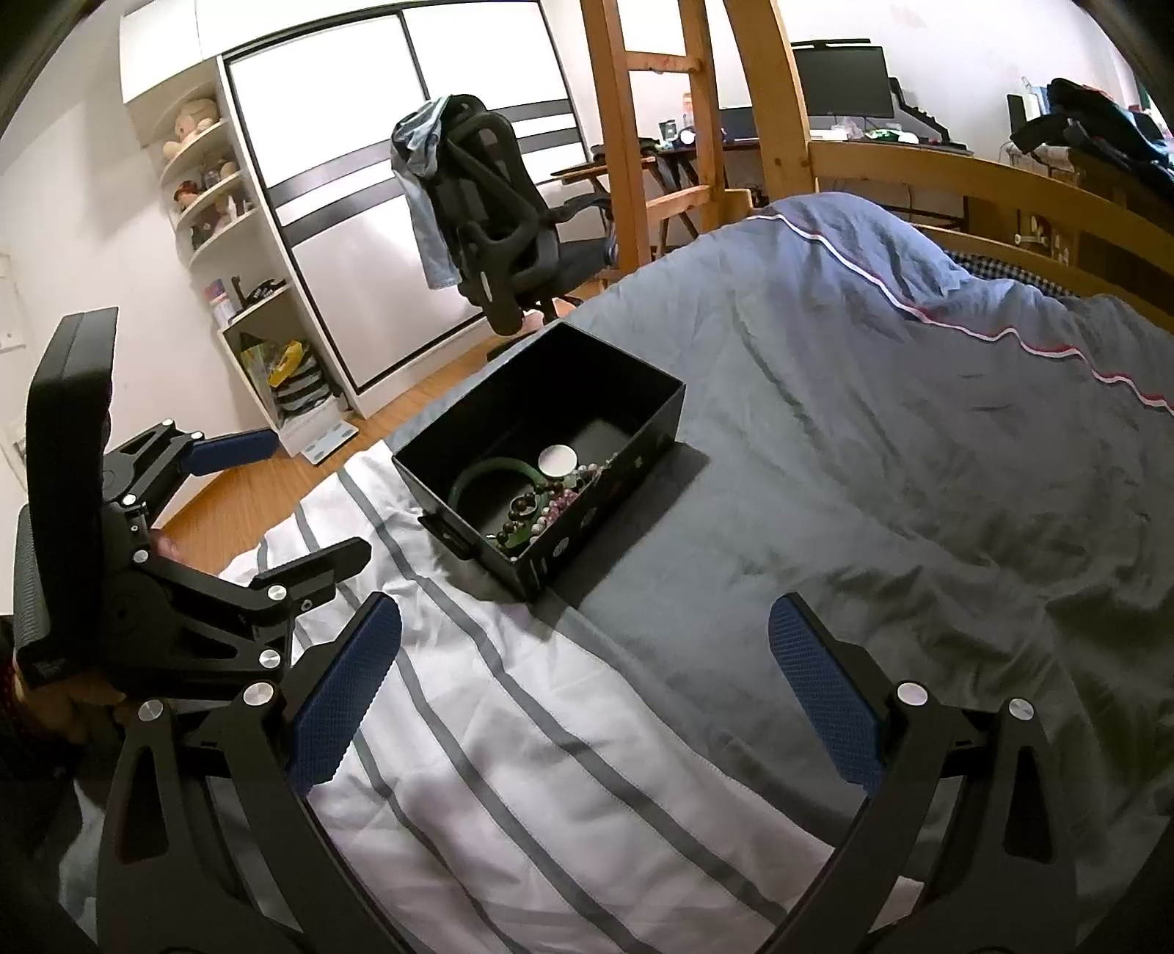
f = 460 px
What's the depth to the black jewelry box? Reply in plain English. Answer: Around 15.1in.
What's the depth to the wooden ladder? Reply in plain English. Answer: Around 19.2in.
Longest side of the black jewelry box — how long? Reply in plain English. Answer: Around 7.5in long.
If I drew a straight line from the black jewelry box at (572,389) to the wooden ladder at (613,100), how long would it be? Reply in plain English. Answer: Around 18.8in, point to point.
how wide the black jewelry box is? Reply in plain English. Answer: I'd put it at 5.2in.
